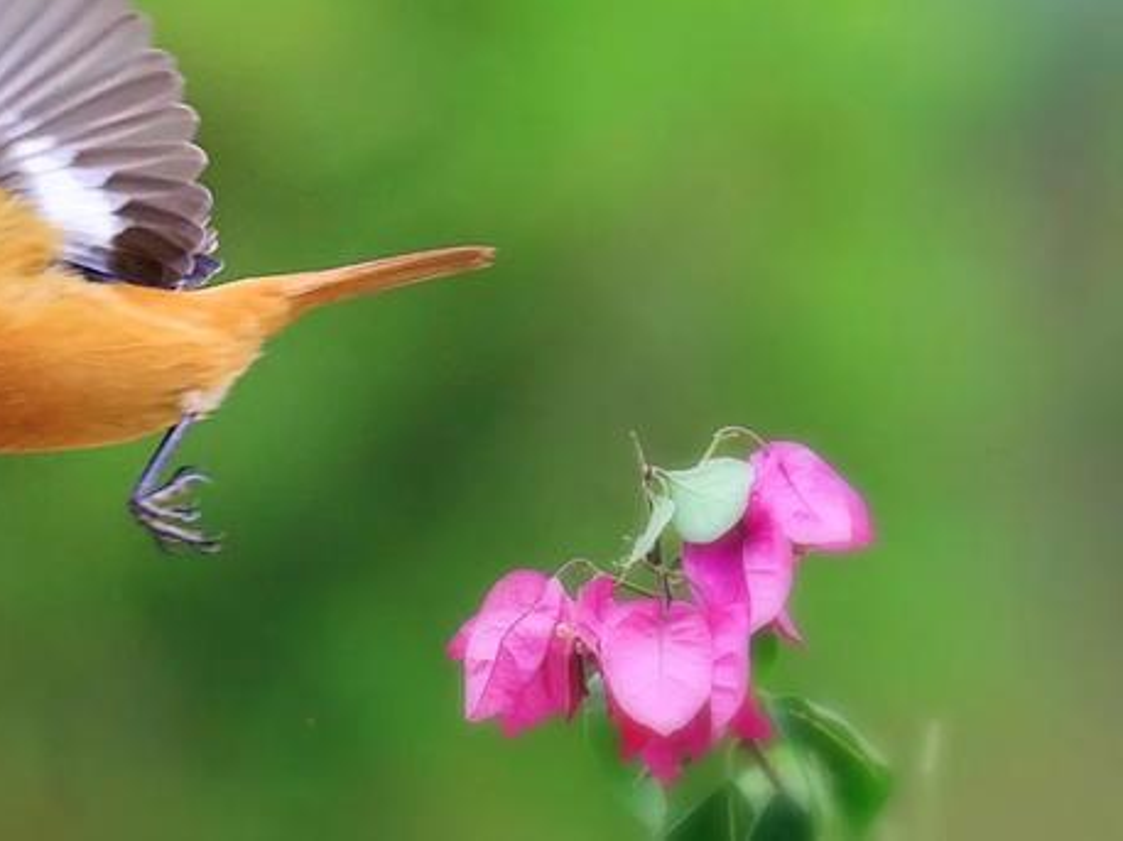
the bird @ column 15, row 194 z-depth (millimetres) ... 707
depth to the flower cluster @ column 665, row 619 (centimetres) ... 62.7
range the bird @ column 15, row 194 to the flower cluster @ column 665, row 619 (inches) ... 6.2
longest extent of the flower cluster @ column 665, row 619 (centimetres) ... 7.4
